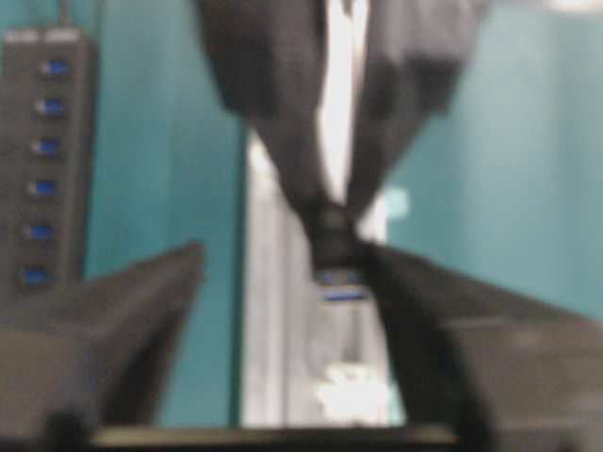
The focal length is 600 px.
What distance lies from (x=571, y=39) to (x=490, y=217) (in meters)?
0.105

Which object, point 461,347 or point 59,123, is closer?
point 461,347

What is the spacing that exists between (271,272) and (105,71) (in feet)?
0.483

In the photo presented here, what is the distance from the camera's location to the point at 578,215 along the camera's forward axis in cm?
28.1

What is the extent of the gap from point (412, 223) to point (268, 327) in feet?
0.284

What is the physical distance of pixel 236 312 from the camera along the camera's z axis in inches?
11.04

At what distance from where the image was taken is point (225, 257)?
28.7 cm

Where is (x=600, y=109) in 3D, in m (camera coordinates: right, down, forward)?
(0.153, -0.055, 0.293)

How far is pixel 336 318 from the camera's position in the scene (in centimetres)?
25.5

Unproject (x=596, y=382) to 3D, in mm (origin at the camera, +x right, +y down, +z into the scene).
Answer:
(38, 20, 73)

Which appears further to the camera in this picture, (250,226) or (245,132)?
(245,132)

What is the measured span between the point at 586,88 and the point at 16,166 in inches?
11.10

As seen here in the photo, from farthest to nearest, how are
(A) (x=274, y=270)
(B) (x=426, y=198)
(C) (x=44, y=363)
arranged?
(B) (x=426, y=198)
(A) (x=274, y=270)
(C) (x=44, y=363)

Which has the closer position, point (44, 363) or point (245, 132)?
point (44, 363)

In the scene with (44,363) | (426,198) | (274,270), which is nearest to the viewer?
(44,363)

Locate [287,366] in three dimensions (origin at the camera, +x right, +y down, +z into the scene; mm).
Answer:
(-1, 60, 249)

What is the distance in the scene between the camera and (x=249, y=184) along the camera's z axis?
296mm

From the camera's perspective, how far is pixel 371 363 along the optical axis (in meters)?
0.248

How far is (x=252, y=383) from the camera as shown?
0.247m

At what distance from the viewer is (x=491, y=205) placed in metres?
0.285

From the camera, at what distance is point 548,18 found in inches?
12.06

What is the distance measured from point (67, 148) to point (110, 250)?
2.09 inches

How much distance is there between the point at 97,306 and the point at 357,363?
0.168 metres
